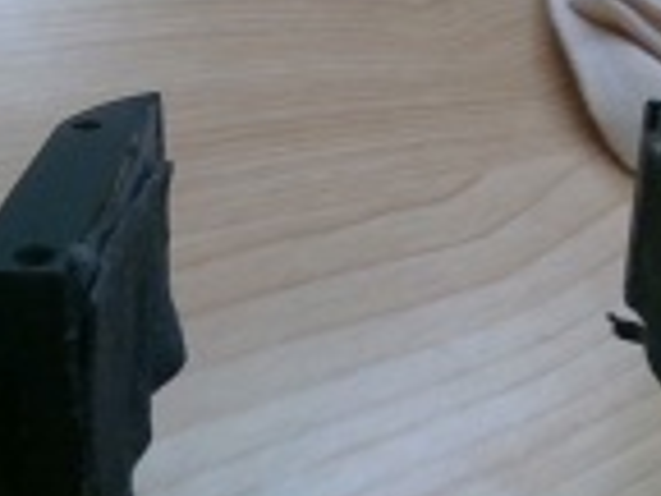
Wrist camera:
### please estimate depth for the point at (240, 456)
~14.4cm

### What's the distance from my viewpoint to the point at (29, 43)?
~18.1cm

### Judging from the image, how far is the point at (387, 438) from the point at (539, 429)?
~2.6cm

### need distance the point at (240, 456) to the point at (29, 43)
~8.8cm

